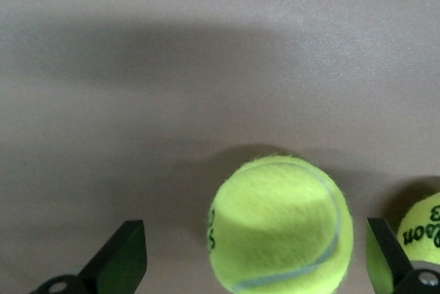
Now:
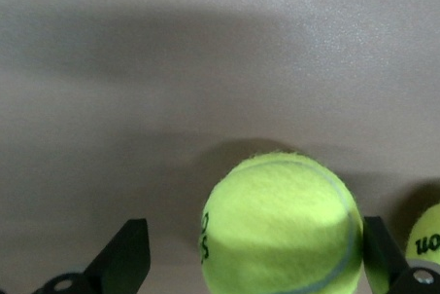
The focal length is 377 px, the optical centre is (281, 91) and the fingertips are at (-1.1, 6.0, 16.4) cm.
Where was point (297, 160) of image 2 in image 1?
[291, 161]
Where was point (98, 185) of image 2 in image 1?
[113, 186]
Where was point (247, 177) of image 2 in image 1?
[246, 177]
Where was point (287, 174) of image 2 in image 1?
[281, 174]
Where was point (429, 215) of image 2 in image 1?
[415, 209]
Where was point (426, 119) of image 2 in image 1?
[411, 123]
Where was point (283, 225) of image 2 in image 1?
[277, 216]
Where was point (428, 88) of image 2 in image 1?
[412, 94]
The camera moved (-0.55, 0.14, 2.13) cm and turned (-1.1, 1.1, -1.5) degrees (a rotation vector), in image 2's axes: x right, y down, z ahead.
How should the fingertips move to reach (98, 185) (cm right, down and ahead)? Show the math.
In image 1: (113, 186)
Lens distortion: small, but the point shifts too little to triangulate reliably
Depth by eye ≈ 17.8 cm
Right of the camera = (x − centre x) × depth / focal length = (98 − 281) × 17.8 / 377 = -8.6 cm
Down from the camera = (y − centre y) × depth / focal length = (185 − 91) × 17.8 / 377 = 4.4 cm
Offset = (right, down, depth) − fingertips = (-8.6, 4.4, 17.8) − (-1.1, 6.0, 16.4) = (-7.5, -1.6, 1.4) cm
Between the fingers? no
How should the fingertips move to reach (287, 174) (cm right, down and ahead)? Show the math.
In image 1: (281, 174)
Lens distortion: small, but the point shifts too little to triangulate reliably
Depth by eye ≈ 14.6 cm
Right of the camera = (x − centre x) × depth / focal length = (287 − 281) × 14.6 / 377 = 0.2 cm
Down from the camera = (y − centre y) × depth / focal length = (174 − 91) × 14.6 / 377 = 3.2 cm
Offset = (right, down, depth) − fingertips = (0.2, 3.2, 14.6) − (-1.1, 6.0, 16.4) = (1.3, -2.8, -1.8) cm
Between the fingers? no
